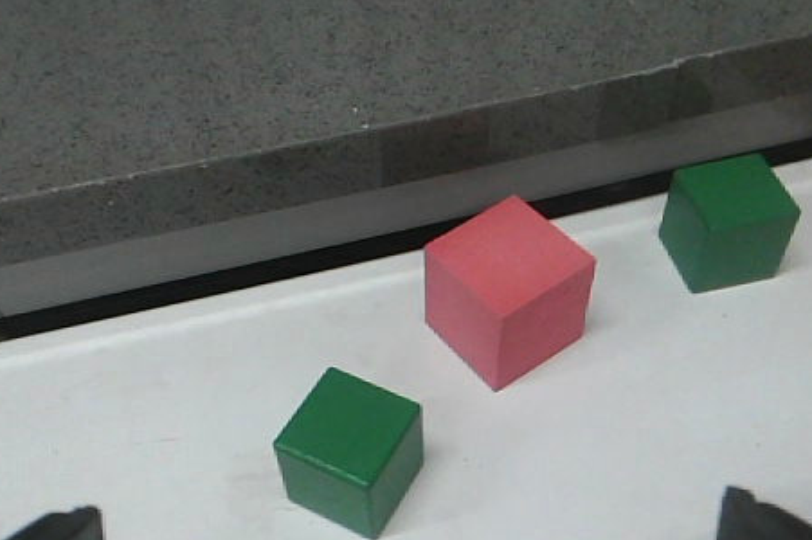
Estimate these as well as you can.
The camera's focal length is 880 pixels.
Measure the width of the green cube at [353, 449] from the image. In meters, please. Digits only.
Answer:
0.065
Could you tell me whether the pink cube at [510, 288] would fit into a gap 0.2 m wide? Return a boolean.
Answer:
True
Can you tell how far the green cube at [353, 449] is from the camera? In meters, please. Digits only.
Answer:
0.379
